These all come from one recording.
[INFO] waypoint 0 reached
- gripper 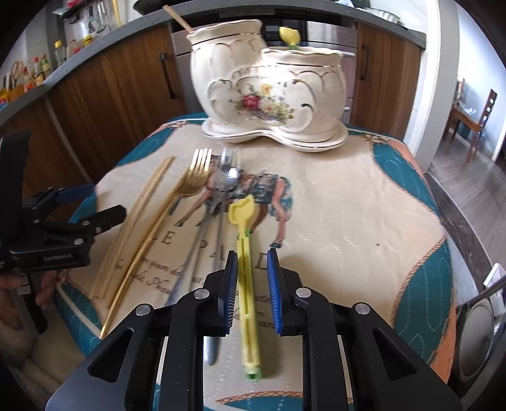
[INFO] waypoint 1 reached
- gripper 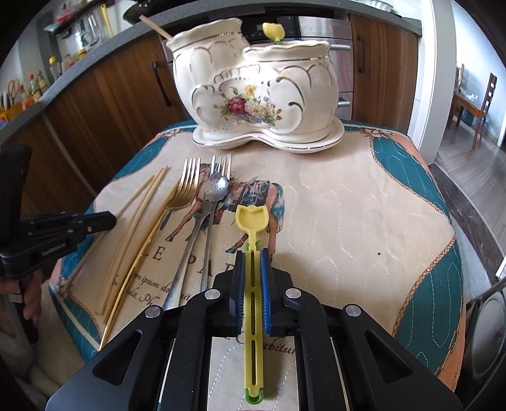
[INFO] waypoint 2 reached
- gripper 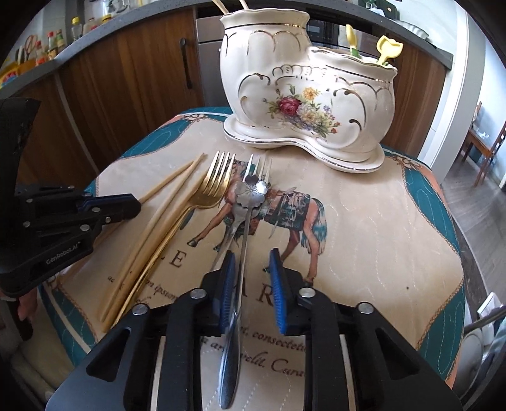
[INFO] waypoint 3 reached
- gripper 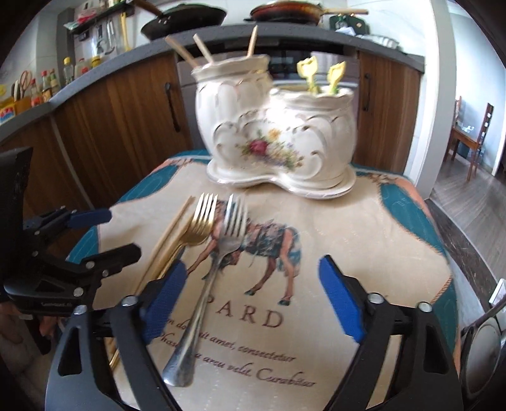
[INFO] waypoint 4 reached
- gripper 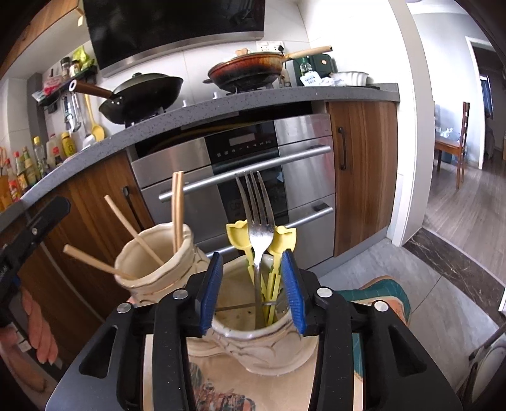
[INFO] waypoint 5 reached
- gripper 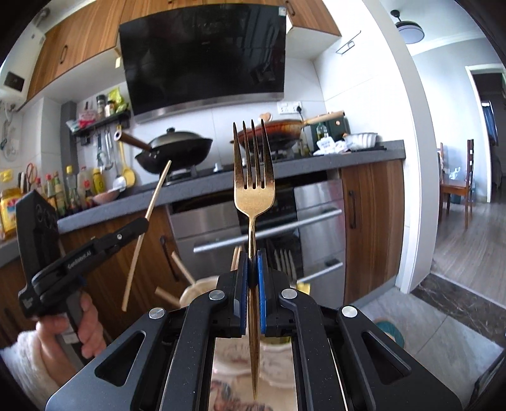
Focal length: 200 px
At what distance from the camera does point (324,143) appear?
80.5 cm.
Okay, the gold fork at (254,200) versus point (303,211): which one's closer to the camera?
The gold fork at (254,200).
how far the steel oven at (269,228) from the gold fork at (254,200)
48.0 cm.
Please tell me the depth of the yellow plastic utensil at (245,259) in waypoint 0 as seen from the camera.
13.4 cm.
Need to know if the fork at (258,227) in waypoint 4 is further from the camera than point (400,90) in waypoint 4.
No.
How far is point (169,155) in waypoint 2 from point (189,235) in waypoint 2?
12.6 cm.
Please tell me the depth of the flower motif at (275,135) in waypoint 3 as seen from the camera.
17.1 cm.
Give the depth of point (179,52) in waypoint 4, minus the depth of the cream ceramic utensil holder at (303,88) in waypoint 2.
59.3 cm.
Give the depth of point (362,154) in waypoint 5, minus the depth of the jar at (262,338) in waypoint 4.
52.6 cm.
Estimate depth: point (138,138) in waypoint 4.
37.3 cm.
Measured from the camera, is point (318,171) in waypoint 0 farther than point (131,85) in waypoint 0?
No.
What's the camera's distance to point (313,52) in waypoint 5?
97.5 cm.
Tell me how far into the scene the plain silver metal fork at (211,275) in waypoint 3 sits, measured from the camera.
15.4 cm.
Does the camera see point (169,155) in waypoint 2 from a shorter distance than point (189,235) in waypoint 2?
No.
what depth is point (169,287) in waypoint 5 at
56.5 cm.
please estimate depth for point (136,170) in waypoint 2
20.2 cm.
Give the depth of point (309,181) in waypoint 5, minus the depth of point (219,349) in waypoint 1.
59.2 cm.
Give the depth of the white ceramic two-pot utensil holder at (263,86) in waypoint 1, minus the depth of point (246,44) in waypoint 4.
-67.4 cm.
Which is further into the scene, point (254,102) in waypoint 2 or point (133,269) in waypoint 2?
Point (254,102) in waypoint 2.
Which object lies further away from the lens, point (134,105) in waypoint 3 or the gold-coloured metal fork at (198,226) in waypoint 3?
Point (134,105) in waypoint 3.
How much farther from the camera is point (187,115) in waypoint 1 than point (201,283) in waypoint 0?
38.9 cm.
